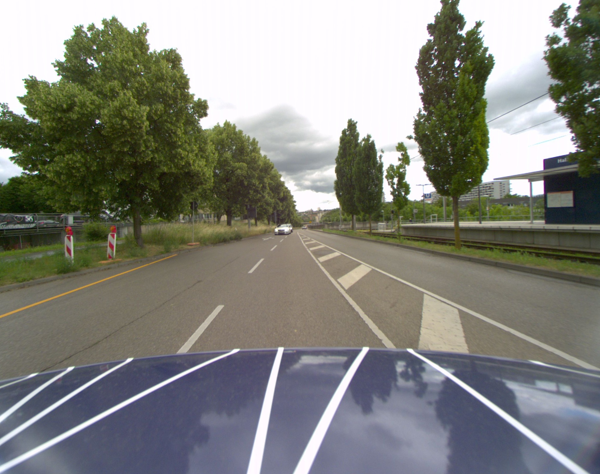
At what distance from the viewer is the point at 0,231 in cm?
1427

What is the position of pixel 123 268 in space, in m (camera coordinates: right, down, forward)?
(-6.93, 1.21, 9.42)

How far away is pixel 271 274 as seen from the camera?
26.0 feet

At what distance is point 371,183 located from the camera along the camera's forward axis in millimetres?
21071

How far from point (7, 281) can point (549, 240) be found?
22118 mm

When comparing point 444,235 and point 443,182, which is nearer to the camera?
point 443,182

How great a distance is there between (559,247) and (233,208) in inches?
878

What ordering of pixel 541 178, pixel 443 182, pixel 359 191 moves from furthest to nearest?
1. pixel 359 191
2. pixel 541 178
3. pixel 443 182

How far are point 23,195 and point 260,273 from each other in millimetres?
66657

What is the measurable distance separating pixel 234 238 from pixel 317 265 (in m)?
12.2

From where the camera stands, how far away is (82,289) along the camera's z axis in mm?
6645

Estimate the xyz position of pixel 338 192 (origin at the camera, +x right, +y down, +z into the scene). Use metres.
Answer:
(4.03, -4.83, 27.02)

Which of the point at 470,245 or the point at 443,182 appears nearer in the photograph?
the point at 443,182

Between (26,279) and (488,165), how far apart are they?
646 inches

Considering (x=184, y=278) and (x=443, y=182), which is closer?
(x=184, y=278)

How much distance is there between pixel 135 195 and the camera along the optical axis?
12.6m

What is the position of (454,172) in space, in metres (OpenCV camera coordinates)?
(6.42, -2.72, 10.92)

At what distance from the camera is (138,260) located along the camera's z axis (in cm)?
1047

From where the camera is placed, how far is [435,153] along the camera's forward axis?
1119cm

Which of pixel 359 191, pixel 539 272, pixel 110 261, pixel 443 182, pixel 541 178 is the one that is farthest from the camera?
pixel 359 191

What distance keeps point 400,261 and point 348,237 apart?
13.5 metres

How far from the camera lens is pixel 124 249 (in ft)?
40.6

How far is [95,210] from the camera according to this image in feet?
34.1
